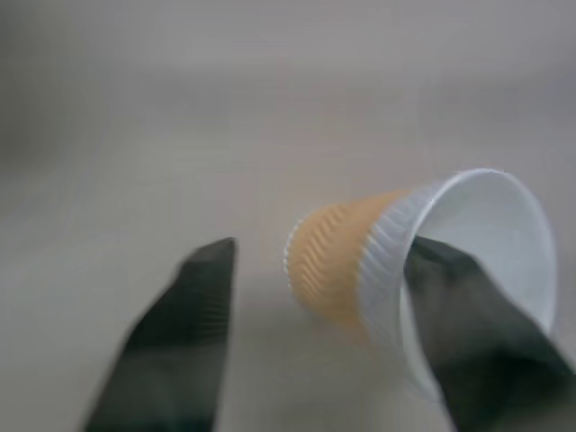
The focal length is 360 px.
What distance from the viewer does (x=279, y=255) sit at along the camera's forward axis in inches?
7.16

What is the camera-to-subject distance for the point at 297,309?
0.571 feet

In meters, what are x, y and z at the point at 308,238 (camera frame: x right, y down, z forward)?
(0.012, 0.010, 0.167)

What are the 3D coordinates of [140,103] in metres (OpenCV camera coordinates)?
(-0.063, -0.050, 0.155)

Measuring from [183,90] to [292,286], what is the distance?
0.351 feet

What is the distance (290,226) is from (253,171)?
0.113 feet

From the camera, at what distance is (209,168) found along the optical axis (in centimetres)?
16.9

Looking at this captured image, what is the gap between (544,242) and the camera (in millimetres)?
124

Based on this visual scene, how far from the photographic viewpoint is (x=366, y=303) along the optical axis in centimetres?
11.0

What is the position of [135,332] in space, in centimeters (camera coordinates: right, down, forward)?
(-3.0, 2.4, 7.2)

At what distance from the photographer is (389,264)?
9.8 centimetres

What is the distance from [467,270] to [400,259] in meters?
0.022

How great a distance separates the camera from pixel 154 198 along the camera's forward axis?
157mm

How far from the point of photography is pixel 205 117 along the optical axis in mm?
169

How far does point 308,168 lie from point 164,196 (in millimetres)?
78

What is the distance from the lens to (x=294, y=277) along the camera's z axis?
17.4 centimetres

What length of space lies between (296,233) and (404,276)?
0.290 ft

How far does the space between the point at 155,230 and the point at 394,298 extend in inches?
4.20
